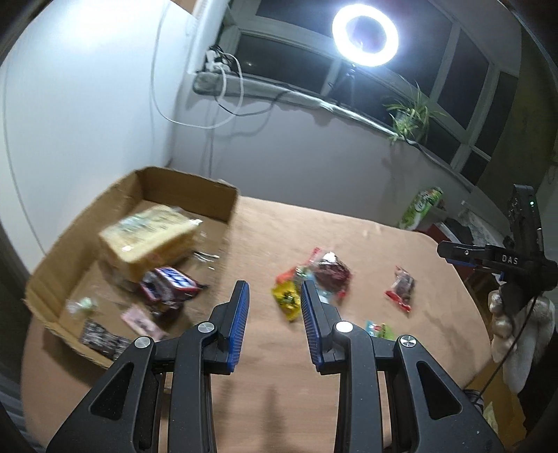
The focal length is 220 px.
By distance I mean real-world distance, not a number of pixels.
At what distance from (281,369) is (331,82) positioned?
5.134 ft

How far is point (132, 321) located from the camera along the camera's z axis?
0.532 feet

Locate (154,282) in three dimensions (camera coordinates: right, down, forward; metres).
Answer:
(-0.106, 0.044, 0.164)

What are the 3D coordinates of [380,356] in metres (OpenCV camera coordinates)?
(0.039, 0.046, 0.063)

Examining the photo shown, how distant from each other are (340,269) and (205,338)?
23.1 cm

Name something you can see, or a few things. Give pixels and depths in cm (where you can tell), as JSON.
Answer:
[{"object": "blue-white-and-brown chocolate bar", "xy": [173, 284], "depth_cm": 14.8}, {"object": "pink flat packet", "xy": [139, 319], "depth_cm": 16.6}, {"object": "dark patterned packet", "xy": [101, 340]}, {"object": "yellow wrapped loaf-like pack", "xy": [150, 237], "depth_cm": 19.6}, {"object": "tan-clothed table", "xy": [348, 251], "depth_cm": 35.8}, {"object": "small pale green sweet", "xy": [81, 305]}]

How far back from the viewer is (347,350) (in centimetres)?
6.7

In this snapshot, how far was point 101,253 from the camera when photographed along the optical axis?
8.11 inches

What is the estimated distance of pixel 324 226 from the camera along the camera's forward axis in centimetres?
39.3

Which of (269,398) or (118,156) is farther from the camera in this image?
(118,156)

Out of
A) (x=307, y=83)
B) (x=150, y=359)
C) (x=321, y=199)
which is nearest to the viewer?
(x=150, y=359)

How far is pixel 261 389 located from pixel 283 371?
0.03 meters

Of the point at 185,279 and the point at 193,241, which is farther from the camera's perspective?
the point at 193,241

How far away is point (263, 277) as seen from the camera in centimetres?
26.6

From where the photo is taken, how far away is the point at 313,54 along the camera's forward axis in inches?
40.54

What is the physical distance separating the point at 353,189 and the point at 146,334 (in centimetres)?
87.9

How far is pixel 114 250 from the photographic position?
16.9 centimetres

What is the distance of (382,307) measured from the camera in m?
0.28
